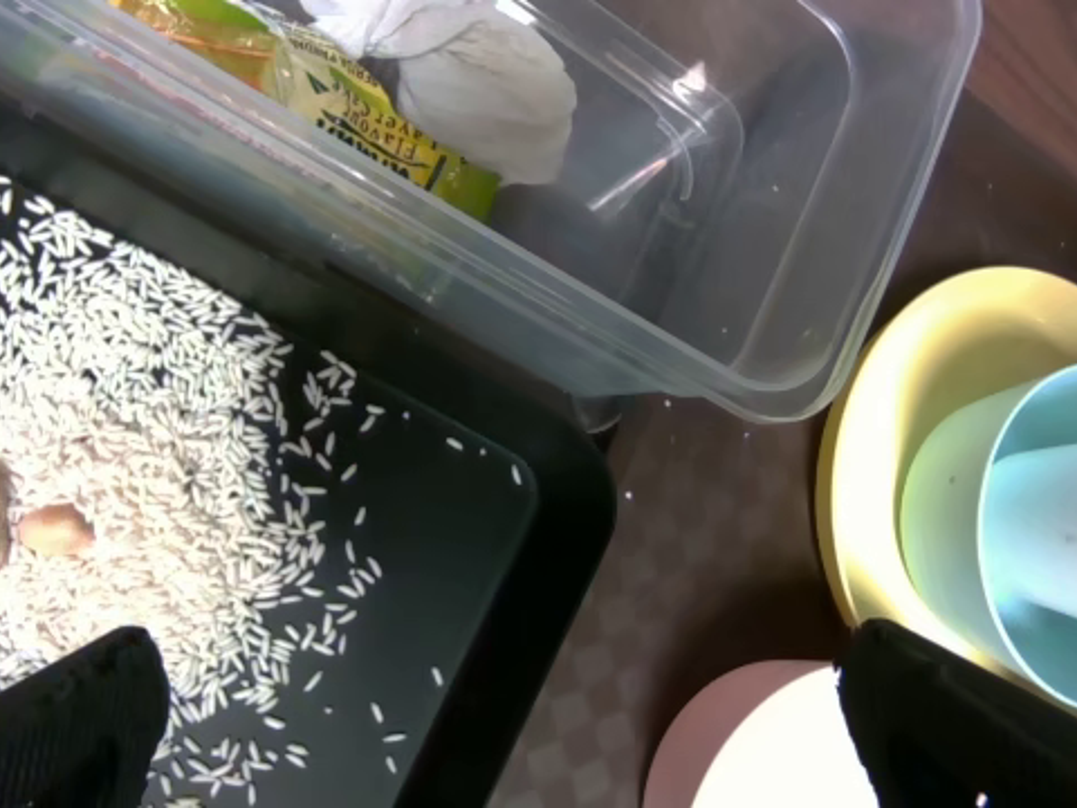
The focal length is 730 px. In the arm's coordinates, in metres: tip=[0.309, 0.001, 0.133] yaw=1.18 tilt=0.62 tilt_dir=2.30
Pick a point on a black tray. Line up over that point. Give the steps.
Black tray: pixel (546, 528)
Where the gripper would land: (361, 553)
Offset right in the picture ≈ 0.060 m
Offset up in the picture ≈ 0.006 m
Picture right, in the arm's axes = (cos(yaw), sin(yaw)) = (cos(1.18), sin(1.18)) = (0.381, 0.925)
Picture up, in the arm's axes = (-sin(yaw), cos(yaw)) = (-0.925, 0.381)
Move = offset right × picture right + offset up × picture up = 0.060 × (0.381, 0.925) + 0.006 × (-0.925, 0.381) = (0.017, 0.058) m
Target = tip + move = (0.309, 0.001) + (0.017, 0.058) = (0.326, 0.059) m
Distance to move = √(0.017² + 0.058²) = 0.060 m
Lined up before the move (within 0.02 m)? 0.060 ≥ 0.02, so no
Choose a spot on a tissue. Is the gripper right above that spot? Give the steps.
Tissue: pixel (490, 90)
Where the gripper would land: (361, 553)
Offset right in the picture ≈ 0.029 m
Offset up in the picture ≈ 0.136 m
Picture right, in the arm's axes = (cos(yaw), sin(yaw)) = (cos(1.18), sin(1.18)) = (0.381, 0.925)
Picture up, in the arm's axes = (-sin(yaw), cos(yaw)) = (-0.925, 0.381)
Move = offset right × picture right + offset up × picture up = 0.029 × (0.381, 0.925) + 0.136 × (-0.925, 0.381) = (-0.115, 0.079) m
Target = tip + move = (0.309, 0.001) + (-0.115, 0.079) = (0.194, 0.080) m
Distance to move = √((-0.115)² + 0.079²) = 0.140 m
Lined up (within 0.02 m)? 0.140 ≥ 0.02, so no
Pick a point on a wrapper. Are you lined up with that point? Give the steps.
Wrapper: pixel (362, 111)
Where the gripper would land: (361, 553)
Offset right in the picture ≈ -0.006 m
Offset up in the picture ≈ 0.130 m
Picture right, in the arm's axes = (cos(yaw), sin(yaw)) = (cos(1.18), sin(1.18)) = (0.381, 0.925)
Picture up, in the arm's axes = (-sin(yaw), cos(yaw)) = (-0.925, 0.381)
Move = offset right × picture right + offset up × picture up = -0.006 × (0.381, 0.925) + 0.130 × (-0.925, 0.381) = (-0.123, 0.044) m
Target = tip + move = (0.309, 0.001) + (-0.123, 0.044) = (0.186, 0.045) m
Distance to move = √((-0.123)² + 0.044²) = 0.131 m
Lined up (within 0.02 m)? 0.131 ≥ 0.02, so no
